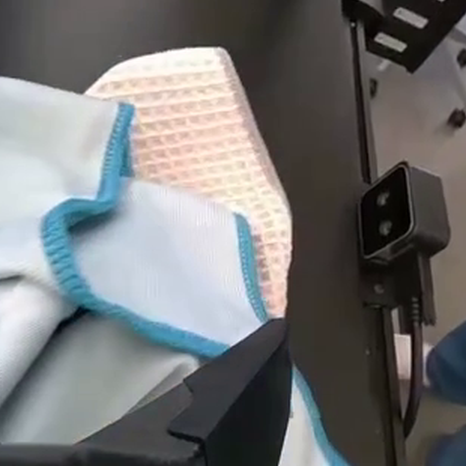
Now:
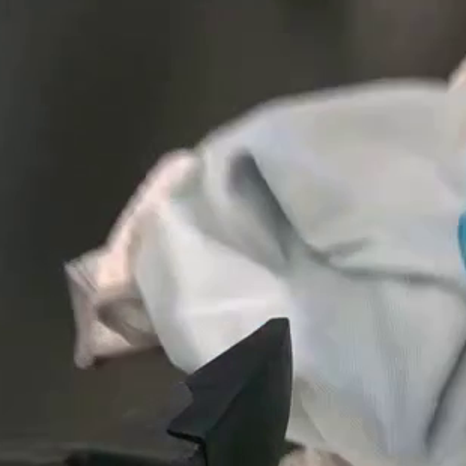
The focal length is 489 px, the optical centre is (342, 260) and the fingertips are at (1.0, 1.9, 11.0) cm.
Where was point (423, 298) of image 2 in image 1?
[0, 300]
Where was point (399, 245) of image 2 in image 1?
out of view
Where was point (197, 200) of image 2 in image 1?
out of view
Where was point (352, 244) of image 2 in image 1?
out of view
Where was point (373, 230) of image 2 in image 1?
out of view
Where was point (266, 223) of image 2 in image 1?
out of view
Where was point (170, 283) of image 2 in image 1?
out of view
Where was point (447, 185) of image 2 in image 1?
[61, 190]
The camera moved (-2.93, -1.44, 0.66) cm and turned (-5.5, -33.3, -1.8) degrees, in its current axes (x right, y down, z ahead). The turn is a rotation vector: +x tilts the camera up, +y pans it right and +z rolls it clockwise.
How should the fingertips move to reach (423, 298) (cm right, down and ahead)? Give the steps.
Same point in image 1: (0, 300)
Lens distortion: small
Corrected for the turn = (0, 300) rotated by (5.5, 33.3, 1.8) degrees = (328, 244)
Disparity in x = 328 - 423 = -95 px
Pixels from centre = 328 - 342 = -14 px
Depth = (focal length * move right - pixels from centre * move ahead) / disparity = (489 * (-2.93) - (-14) * 0.66) / (-95) = (-1432.77 - (-9.24)) / (-95) = -1423.53 / (-95) = 15.0 cm
Right of the camera = (x - centre x) * depth / focal length = (423 - 342) * 15.0 / 489 = 2.5 cm
Down from the camera = (y - centre y) * depth / focal length = (298 - 260) * 15.0 / 489 = 1.2 cm
From the fingertips = (right, down, depth) - fingertips = (2.5, 1.2, 15.0) - (1.0, 1.9, 11.0) = (1.5, -0.7, 4.0) cm
Would the fingertips close on that exact spot? no
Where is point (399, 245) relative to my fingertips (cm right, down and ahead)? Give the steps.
Same point in image 1: out of view, so can't triangulate
Depth by eye: about 16.0 cm
Right of the camera = (x - centre x) * depth / focal length = (399 - 342) * 16.0 / 489 = 1.9 cm
Down from the camera = (y - centre y) * depth / focal length = (245 - 260) * 16.0 / 489 = -0.5 cm
From the fingertips = (right, down, depth) - fingertips = (1.9, -0.5, 16.0) - (1.0, 1.9, 11.0) = (0.9, -2.4, 5.0) cm
Would the fingertips close on that exact spot? no
